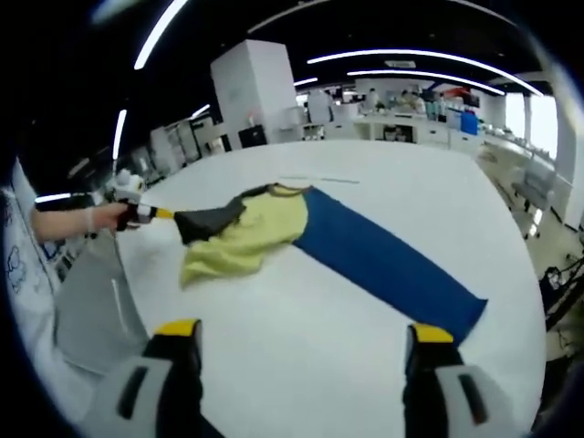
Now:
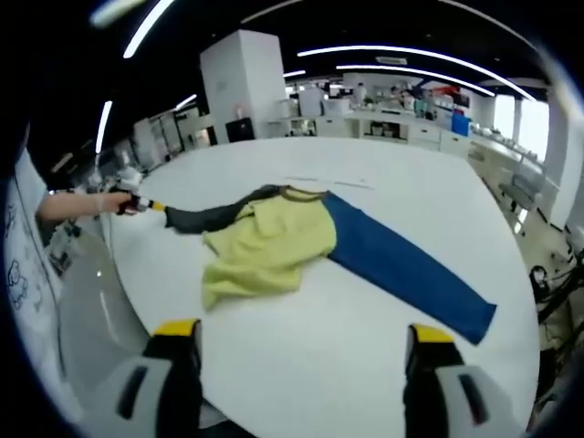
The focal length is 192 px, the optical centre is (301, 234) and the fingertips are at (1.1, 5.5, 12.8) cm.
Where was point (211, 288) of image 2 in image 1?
[187, 267]
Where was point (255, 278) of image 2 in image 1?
[221, 259]
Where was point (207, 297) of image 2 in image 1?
[184, 275]
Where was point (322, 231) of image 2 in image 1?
[294, 221]
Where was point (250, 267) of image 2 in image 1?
[218, 250]
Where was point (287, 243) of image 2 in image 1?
[259, 231]
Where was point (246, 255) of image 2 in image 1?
[221, 242]
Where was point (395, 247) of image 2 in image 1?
[367, 236]
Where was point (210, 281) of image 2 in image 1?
[187, 263]
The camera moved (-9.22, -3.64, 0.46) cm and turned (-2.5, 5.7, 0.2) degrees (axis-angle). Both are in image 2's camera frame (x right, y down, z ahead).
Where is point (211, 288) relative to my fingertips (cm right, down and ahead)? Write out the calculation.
Same point in image 1: (187, 267)
Lens distortion: too large to triangulate
Depth ~ 27.2 cm
Right of the camera ~ -14.2 cm
Down from the camera ~ 8.5 cm
Offset = (right, down, depth) - fingertips = (-14.2, 8.5, 27.2) - (1.1, 5.5, 12.8) = (-15.3, 3.0, 14.4) cm
Is that point where the fingertips would close? no
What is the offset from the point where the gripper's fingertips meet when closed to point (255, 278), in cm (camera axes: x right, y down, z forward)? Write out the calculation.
Same point in image 1: (221, 259)
Lens distortion: too large to triangulate
Depth ~ 27.5 cm
Right of the camera ~ -6.7 cm
Down from the camera ~ 6.6 cm
Offset = (right, down, depth) - fingertips = (-6.7, 6.6, 27.5) - (1.1, 5.5, 12.8) = (-7.8, 1.1, 14.7) cm
Is that point where the fingertips would close? no
